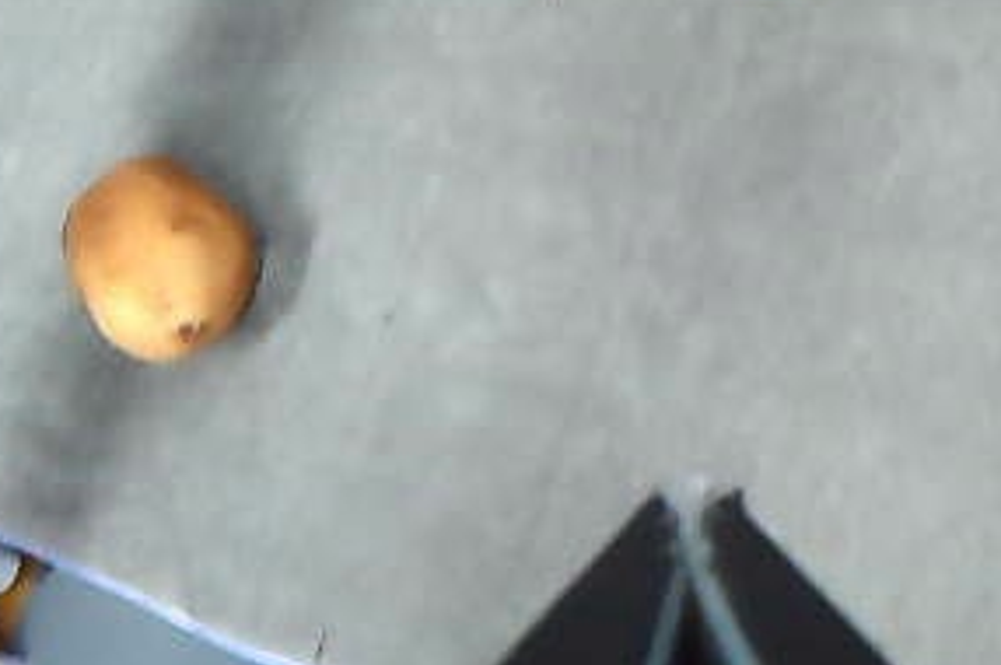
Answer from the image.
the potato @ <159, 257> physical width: 3.1 inches
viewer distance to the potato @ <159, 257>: 22.6 inches
